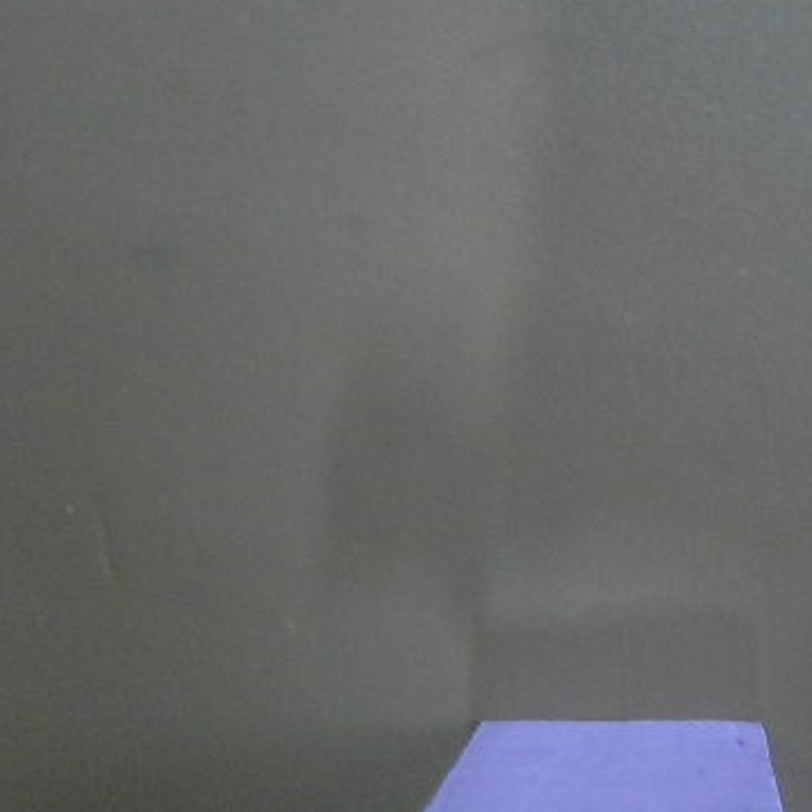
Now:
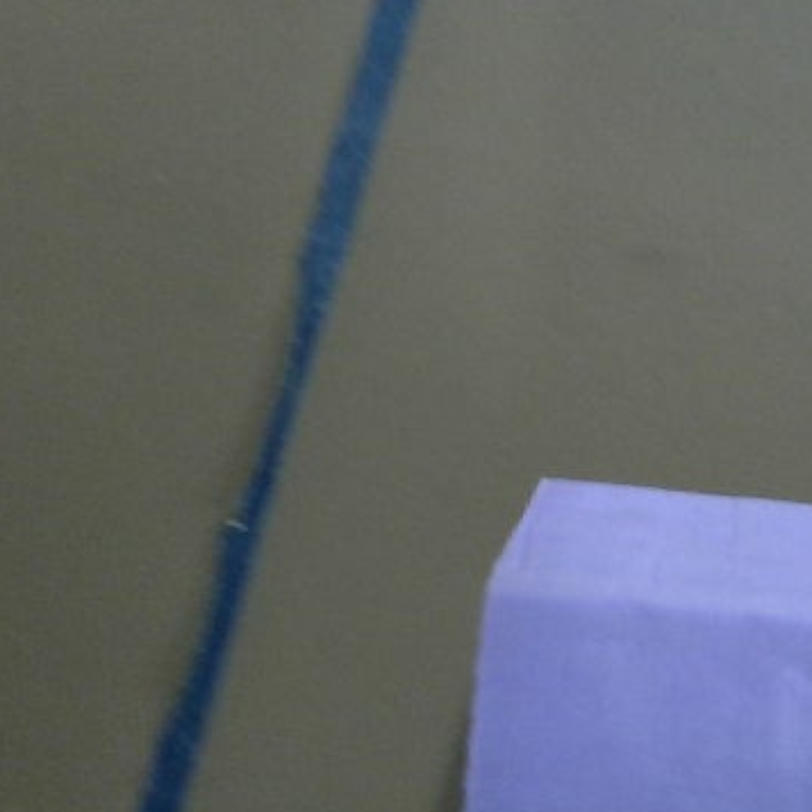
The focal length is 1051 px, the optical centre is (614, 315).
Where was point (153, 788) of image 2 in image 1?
out of view
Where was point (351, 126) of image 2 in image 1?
out of view
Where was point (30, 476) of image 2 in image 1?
out of view
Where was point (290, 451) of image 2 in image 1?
out of view
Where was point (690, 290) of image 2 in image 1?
[188, 287]
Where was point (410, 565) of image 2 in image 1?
out of view
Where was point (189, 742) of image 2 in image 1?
out of view
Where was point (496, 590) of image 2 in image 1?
moved
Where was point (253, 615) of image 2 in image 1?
out of view
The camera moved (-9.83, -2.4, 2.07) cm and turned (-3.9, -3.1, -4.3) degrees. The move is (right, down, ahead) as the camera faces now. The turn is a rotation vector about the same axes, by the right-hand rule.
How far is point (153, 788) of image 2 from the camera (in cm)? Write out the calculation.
Same point in image 1: out of view, so can't triangulate
Depth by eye ≈ 23.2 cm
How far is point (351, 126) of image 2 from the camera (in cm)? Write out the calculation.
Same point in image 1: out of view, so can't triangulate
Depth by eye ≈ 23.2 cm
